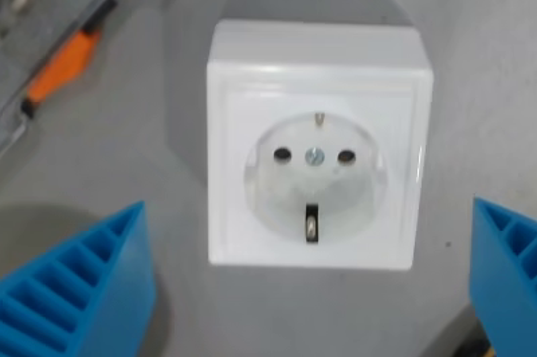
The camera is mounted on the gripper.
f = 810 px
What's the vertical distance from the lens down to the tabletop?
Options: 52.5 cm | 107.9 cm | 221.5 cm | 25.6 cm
25.6 cm

